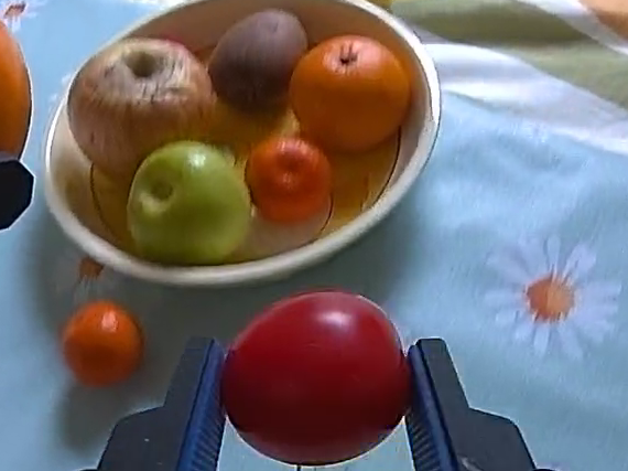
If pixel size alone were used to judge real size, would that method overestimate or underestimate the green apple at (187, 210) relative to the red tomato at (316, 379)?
Underestimate
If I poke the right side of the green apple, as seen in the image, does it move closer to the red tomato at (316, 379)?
No
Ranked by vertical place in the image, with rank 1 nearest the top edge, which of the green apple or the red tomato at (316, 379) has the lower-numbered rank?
The green apple
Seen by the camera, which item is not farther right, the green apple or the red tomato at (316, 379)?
The green apple
